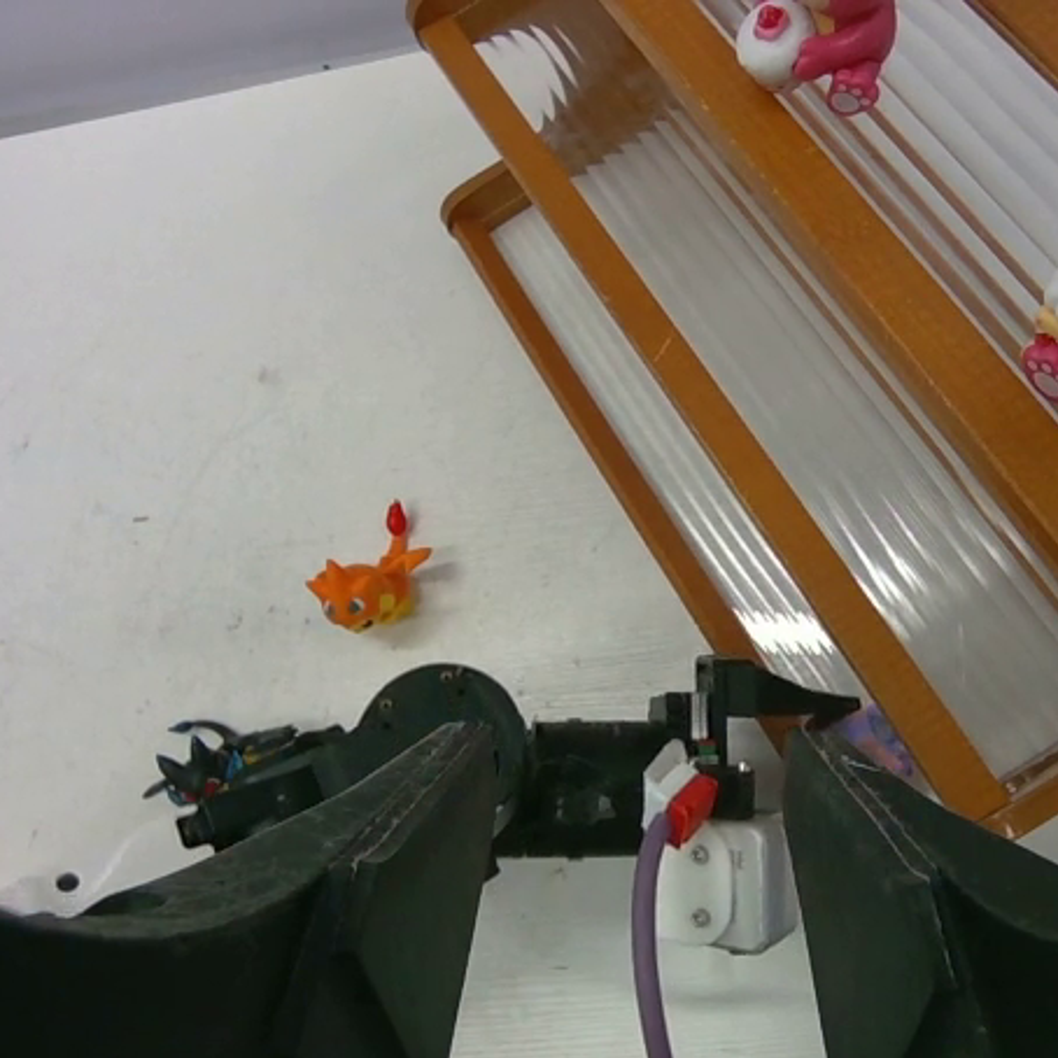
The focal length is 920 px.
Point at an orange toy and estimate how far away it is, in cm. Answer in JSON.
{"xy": [360, 595], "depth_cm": 50.7}
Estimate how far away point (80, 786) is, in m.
0.573
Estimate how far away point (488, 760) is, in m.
0.130
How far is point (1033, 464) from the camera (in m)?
0.217
